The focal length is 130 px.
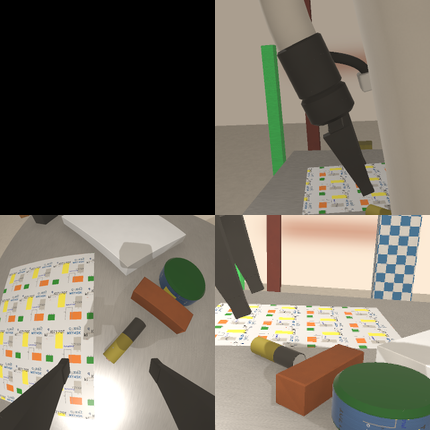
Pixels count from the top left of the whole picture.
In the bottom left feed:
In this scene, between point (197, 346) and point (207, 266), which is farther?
point (207, 266)

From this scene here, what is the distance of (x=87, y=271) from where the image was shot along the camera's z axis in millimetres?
216

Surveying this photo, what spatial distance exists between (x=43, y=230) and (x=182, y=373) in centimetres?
45.6

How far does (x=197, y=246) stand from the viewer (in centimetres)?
23.4

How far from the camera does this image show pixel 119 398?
16.8 cm

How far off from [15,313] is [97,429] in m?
0.26

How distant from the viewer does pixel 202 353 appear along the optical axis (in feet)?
0.58

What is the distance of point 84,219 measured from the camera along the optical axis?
0.725 feet

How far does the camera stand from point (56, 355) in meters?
0.18

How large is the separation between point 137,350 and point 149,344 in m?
0.02

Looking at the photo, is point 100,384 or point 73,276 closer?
point 100,384

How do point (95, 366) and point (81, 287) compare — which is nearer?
point (95, 366)

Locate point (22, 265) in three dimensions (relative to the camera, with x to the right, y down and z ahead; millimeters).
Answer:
(-195, -132, 229)

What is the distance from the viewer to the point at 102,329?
19.2 centimetres

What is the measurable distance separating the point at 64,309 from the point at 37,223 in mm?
324

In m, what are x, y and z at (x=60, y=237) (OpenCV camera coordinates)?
(-0.111, -0.205, 0.244)

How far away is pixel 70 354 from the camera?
7.25 inches
